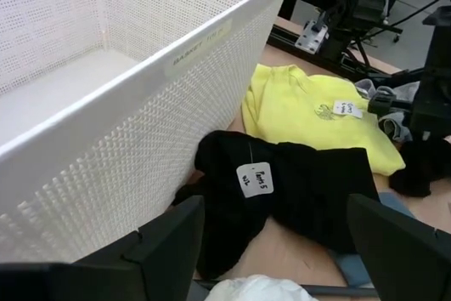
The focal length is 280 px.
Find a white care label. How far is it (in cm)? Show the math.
Location: (255, 177)
Opposite edges: (240, 182), (271, 176)
Size in pixels = √((271 − 240)² + (182 − 176)²) = 32 px
Actual size ≈ 3.5 cm
Distance = focal length × actual size ÷ size in pixels = 280 × 3.5 ÷ 32 = 30.6 cm
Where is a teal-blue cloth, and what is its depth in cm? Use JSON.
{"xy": [349, 262], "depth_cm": 31.7}
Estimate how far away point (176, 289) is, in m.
0.08
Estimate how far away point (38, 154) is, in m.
0.09
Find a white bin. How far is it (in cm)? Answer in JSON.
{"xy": [136, 102], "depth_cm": 12.7}
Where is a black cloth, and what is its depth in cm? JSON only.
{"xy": [437, 161], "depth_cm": 44.6}
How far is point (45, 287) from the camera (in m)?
0.04
